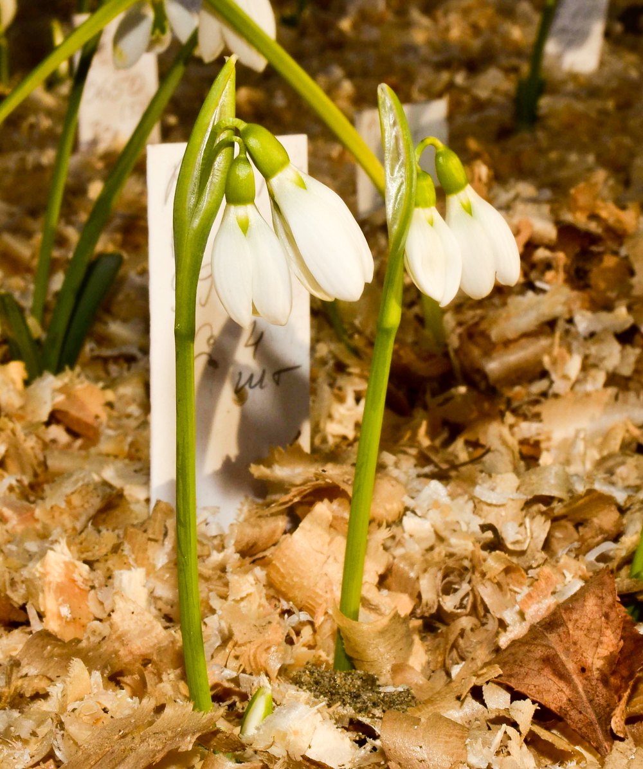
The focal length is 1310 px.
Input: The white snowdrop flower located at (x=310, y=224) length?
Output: roughly 2.9 cm
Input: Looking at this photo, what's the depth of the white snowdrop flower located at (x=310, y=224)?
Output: roughly 18.5 cm
